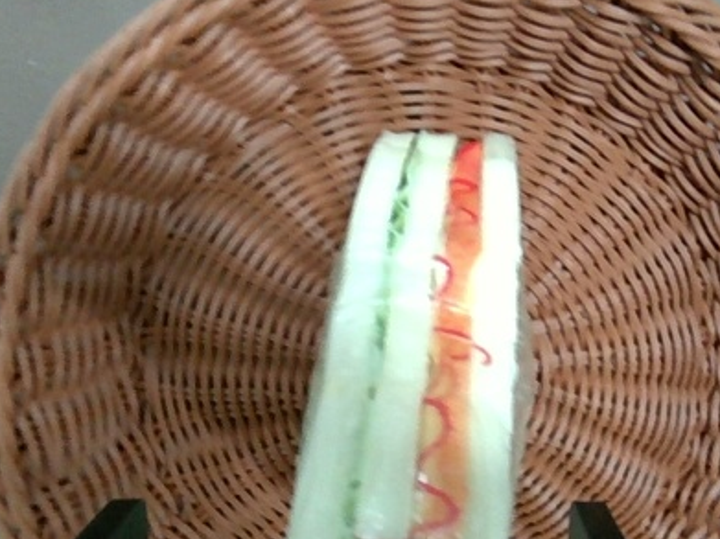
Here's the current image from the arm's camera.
- EE-frame vertical error the basket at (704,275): 4 cm up
- axial distance tip to the basket: 11 cm
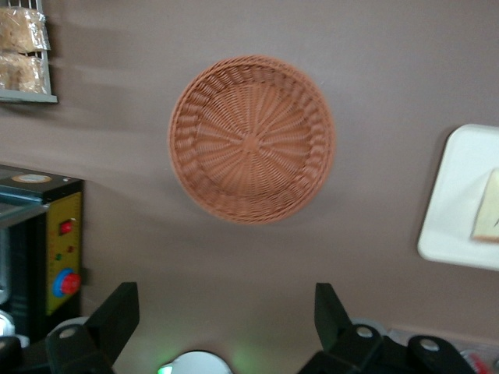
- EE-frame vertical error the basket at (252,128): 10 cm up
- axial distance tip to the basket: 42 cm
